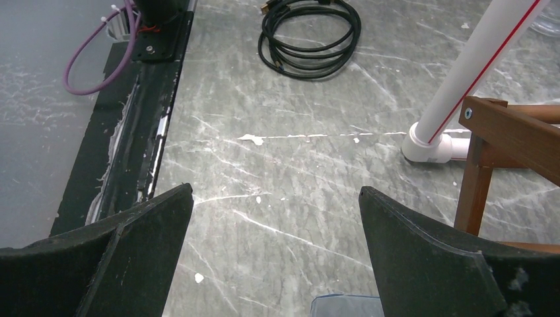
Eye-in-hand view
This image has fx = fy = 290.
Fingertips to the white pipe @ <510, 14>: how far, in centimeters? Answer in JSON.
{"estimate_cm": 16.6}
